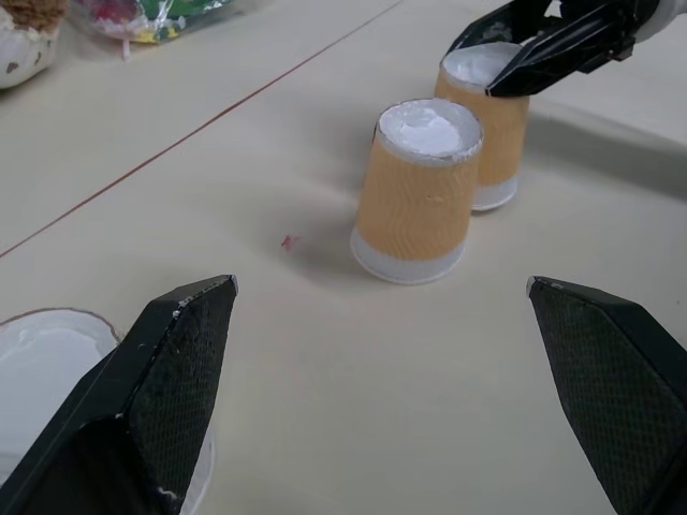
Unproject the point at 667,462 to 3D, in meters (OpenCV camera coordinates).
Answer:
(0.046, 0.029, 0.059)

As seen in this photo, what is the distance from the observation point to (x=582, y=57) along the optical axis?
229 millimetres

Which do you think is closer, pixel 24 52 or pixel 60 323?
pixel 60 323

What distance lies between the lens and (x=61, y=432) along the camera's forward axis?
55 mm

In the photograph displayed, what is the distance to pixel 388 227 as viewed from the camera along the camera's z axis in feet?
0.737

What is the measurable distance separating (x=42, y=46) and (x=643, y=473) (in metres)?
0.438

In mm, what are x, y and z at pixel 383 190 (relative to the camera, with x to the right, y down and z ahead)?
(20, -35, 214)

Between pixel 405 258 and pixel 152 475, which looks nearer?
pixel 152 475

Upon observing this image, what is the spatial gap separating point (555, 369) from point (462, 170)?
131mm

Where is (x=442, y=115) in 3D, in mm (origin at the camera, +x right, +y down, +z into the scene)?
(49, -71, 208)

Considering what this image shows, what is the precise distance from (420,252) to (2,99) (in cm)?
36.2

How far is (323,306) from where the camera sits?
241mm

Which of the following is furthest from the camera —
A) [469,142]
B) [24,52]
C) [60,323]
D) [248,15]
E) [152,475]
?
[248,15]

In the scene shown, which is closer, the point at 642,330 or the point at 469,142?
the point at 642,330

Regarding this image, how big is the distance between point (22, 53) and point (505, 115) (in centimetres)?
35.3

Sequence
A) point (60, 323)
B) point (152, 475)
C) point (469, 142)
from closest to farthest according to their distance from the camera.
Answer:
1. point (152, 475)
2. point (60, 323)
3. point (469, 142)

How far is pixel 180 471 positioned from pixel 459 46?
0.892 feet

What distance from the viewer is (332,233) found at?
0.272 metres

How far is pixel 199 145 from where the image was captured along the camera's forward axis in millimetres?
320

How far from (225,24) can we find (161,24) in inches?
2.97

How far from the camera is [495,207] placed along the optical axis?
285 millimetres

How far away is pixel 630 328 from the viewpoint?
70mm

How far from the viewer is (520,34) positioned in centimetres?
26.6
